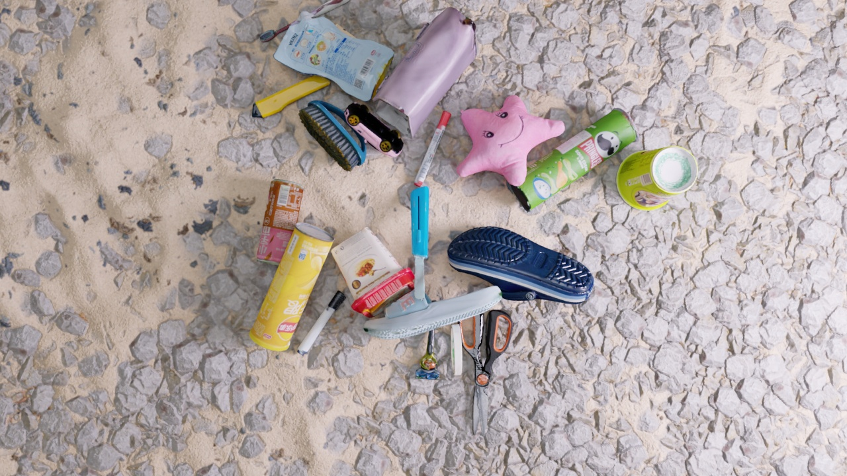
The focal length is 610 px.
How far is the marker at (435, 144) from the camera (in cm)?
109.6
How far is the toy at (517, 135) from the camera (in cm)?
106.7
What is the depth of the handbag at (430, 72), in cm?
103.7
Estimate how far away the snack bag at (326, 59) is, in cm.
106.5
